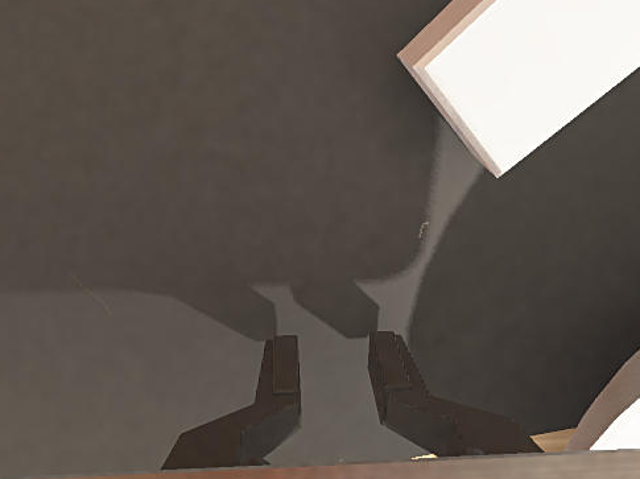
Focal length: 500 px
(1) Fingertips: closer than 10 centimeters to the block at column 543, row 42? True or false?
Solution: True
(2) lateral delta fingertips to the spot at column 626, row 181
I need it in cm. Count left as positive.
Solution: -6.7
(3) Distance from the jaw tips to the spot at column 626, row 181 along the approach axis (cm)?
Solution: 0.6
